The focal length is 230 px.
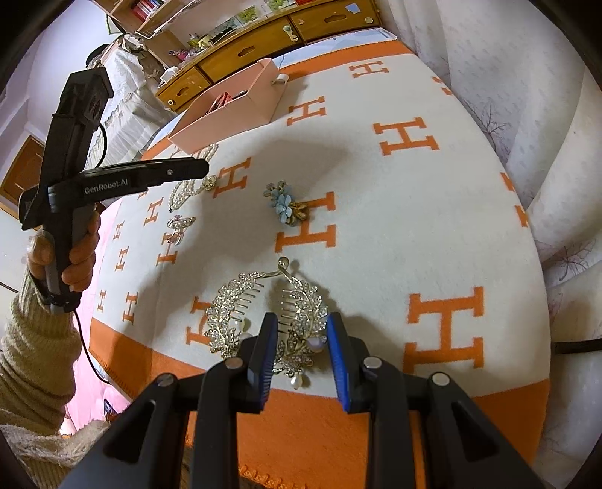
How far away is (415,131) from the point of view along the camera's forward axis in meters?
0.150

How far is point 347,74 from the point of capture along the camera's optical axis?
0.719 ft

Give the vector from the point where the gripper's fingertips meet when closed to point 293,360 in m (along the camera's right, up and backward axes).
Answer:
(-0.006, -0.020, 0.010)

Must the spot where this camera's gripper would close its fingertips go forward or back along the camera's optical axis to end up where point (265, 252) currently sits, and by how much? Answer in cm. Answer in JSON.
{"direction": "forward", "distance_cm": 4.1}

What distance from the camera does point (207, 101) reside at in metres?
0.320

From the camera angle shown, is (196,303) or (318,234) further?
(196,303)

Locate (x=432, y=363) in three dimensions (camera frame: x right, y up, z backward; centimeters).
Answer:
(6.9, -5.5, -9.8)

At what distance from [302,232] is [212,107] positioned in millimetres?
323

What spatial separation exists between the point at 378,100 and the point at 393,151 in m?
0.080

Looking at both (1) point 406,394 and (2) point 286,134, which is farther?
(2) point 286,134

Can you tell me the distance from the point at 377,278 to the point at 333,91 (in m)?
0.223

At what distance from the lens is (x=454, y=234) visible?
0.115 meters

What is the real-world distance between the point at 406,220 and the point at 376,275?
4.0 cm

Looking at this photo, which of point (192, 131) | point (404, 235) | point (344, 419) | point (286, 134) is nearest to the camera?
point (344, 419)

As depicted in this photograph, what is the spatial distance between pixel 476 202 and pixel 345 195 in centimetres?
9.3

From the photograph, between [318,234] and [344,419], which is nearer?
[344,419]

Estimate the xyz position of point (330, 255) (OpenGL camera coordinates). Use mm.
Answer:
(18, 2, -147)

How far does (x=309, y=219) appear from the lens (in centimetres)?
16.4

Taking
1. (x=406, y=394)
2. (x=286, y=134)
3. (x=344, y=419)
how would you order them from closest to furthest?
(x=406, y=394)
(x=344, y=419)
(x=286, y=134)

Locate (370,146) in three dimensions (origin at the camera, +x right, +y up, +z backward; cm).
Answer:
(5.5, 9.1, -16.4)

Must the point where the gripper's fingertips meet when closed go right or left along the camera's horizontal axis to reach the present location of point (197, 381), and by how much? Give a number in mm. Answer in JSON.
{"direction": "left", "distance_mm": 39}

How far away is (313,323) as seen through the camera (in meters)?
0.123

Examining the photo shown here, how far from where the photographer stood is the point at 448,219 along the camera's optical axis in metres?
0.120

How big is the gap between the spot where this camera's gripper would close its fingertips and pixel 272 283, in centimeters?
3.6

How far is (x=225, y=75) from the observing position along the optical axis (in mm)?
802

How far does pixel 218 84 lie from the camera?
0.293m

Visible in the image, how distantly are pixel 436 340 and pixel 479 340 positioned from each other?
0.086 ft
